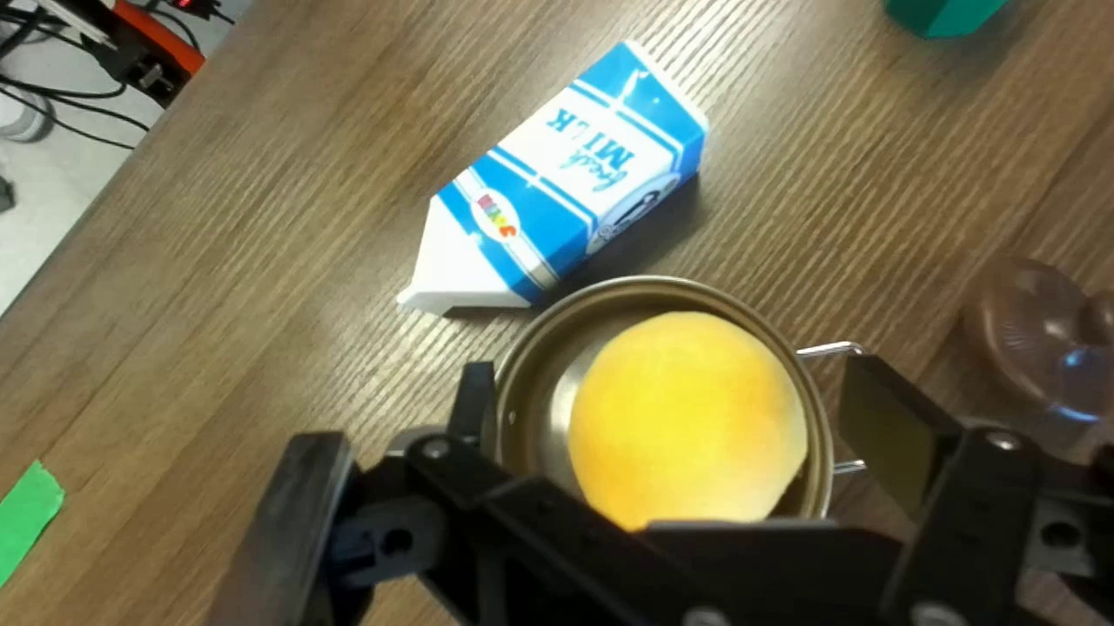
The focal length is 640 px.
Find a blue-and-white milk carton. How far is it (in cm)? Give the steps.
Pixel: (557, 183)
Edge pixels: (414, 308), (679, 90)
Size in pixels = √((679 − 414)² + (308 − 90)²) = 343 px
Real size ≈ 10.3 cm
Depth = focal length × real size ÷ size in pixels = 640 × 10.3 ÷ 343 = 19.2 cm
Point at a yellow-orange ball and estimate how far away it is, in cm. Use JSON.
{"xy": [687, 417], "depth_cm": 15.2}
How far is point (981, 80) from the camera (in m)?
0.212
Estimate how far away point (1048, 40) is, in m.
0.210
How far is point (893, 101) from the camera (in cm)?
21.6
